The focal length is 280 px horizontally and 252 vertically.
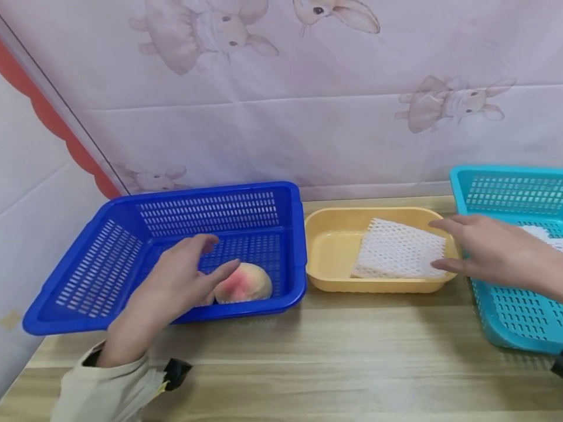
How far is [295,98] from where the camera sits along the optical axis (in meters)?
0.468

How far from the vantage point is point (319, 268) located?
0.477m

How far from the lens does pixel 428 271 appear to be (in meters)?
0.384

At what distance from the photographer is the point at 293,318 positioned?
42.9 cm

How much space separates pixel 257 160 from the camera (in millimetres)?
564

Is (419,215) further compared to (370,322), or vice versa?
(419,215)

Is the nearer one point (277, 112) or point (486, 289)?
point (486, 289)

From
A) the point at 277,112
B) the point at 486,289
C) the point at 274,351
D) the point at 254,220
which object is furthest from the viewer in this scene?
the point at 254,220

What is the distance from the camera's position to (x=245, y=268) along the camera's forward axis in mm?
407

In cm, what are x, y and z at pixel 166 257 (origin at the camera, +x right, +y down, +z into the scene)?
(-12.2, 5.5, 31.9)

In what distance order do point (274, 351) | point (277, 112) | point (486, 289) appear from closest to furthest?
point (486, 289) → point (274, 351) → point (277, 112)

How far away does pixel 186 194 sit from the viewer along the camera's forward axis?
54.5 cm

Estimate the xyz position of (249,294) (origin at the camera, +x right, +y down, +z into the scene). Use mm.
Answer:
(-44, 131, 406)

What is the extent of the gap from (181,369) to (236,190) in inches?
12.25

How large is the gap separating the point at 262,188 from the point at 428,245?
30.2 cm

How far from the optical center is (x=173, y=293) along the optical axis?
0.287m

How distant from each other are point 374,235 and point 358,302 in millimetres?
119

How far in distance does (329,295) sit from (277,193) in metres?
0.219

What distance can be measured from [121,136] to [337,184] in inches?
16.14

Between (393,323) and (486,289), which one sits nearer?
(486,289)

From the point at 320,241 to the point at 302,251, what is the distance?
0.421ft

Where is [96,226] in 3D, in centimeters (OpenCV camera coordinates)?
(-29.9, 2.7, 50.2)

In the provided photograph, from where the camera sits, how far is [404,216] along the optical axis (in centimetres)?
50.8
